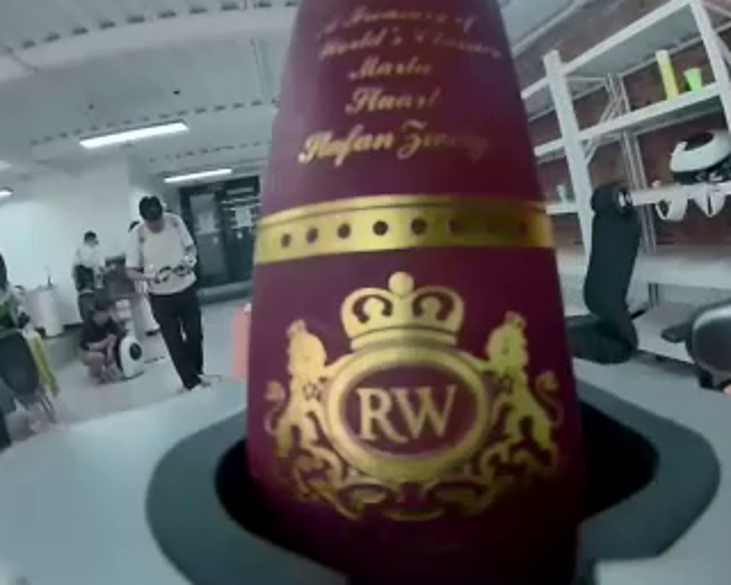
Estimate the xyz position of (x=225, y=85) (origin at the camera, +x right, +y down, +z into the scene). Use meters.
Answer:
(-1.610, -2.101, 3.201)

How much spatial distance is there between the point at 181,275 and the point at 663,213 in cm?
321.7

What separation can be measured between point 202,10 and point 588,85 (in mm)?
2856

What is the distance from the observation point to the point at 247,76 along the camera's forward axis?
3.07 meters

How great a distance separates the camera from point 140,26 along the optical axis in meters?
1.79

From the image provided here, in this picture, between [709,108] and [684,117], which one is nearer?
[709,108]

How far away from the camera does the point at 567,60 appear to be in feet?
6.45

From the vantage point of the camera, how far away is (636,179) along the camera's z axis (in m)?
1.75

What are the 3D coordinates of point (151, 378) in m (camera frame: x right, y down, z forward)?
(-2.158, 0.953, 3.459)

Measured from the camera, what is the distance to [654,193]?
1190mm

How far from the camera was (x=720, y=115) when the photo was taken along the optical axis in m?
1.07

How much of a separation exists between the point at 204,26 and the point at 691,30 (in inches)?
120.42

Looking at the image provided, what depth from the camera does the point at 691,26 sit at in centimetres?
83.9

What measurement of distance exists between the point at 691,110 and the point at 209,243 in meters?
7.22

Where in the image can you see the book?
(414,359)

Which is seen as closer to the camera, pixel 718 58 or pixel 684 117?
pixel 718 58

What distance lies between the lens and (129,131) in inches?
116.47

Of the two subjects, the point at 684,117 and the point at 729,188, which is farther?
the point at 684,117
